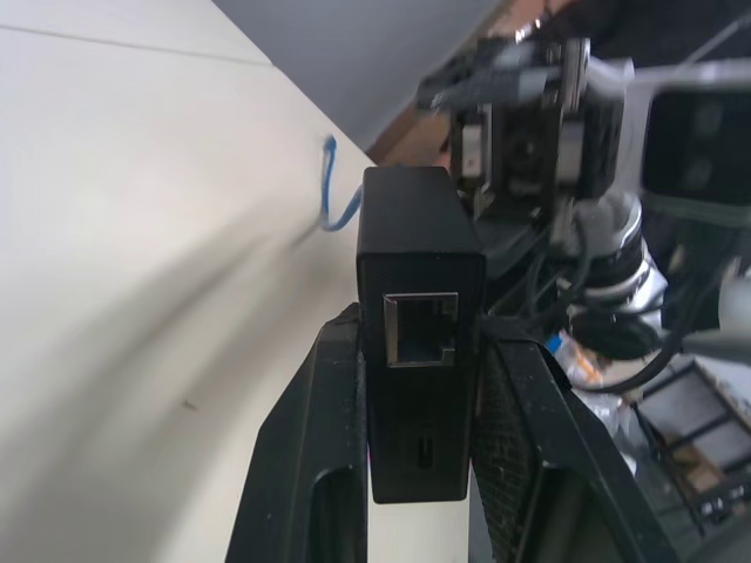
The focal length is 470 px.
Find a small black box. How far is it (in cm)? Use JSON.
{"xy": [420, 260], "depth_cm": 7.4}
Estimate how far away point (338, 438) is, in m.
0.06
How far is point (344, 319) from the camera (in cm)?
9.5
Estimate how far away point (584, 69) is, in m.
0.15
